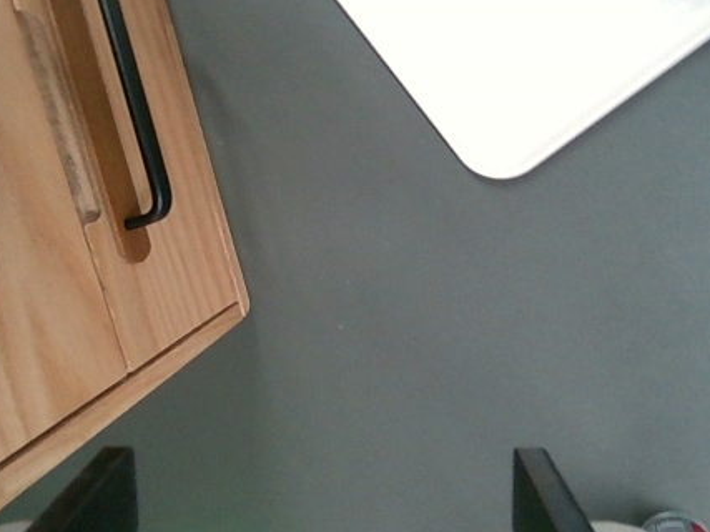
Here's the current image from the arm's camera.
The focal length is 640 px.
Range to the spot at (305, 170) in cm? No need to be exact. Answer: 50
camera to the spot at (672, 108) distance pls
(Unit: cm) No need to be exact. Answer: 42
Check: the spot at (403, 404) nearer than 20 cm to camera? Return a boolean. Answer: False
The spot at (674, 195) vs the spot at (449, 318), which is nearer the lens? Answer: spot at (674, 195)
